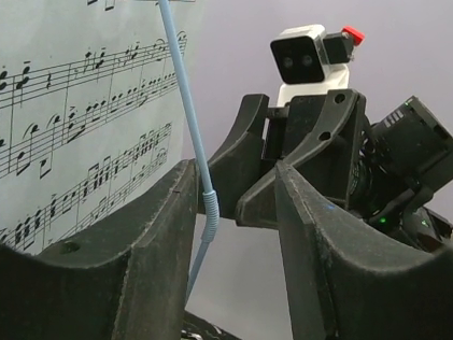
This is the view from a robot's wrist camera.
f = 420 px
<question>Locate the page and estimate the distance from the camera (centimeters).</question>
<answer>x=34, y=54, 9.9 centimetres</answer>
